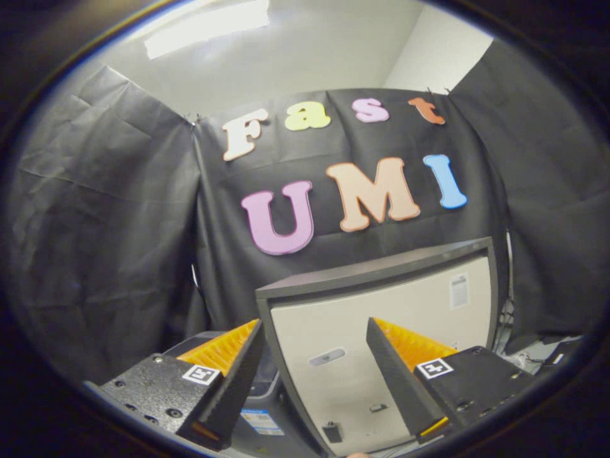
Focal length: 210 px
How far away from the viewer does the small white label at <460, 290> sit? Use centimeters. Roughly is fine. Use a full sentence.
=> The small white label at <460, 290> lies at roughly 24 cm from the camera.
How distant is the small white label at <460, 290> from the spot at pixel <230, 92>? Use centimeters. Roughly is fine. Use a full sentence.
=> The segment joining the spot at pixel <230, 92> and the small white label at <460, 290> has a length of 159 cm.
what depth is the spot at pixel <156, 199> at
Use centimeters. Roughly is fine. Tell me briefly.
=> The depth of the spot at pixel <156, 199> is 66 cm.
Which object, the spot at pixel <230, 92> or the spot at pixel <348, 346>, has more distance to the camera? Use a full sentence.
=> Out of the spot at pixel <230, 92> and the spot at pixel <348, 346>, the one further from the camera is the spot at pixel <230, 92>.
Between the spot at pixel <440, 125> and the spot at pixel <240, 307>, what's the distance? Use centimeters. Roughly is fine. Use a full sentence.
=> Measured point to point, the spot at pixel <440, 125> and the spot at pixel <240, 307> are 144 cm apart.
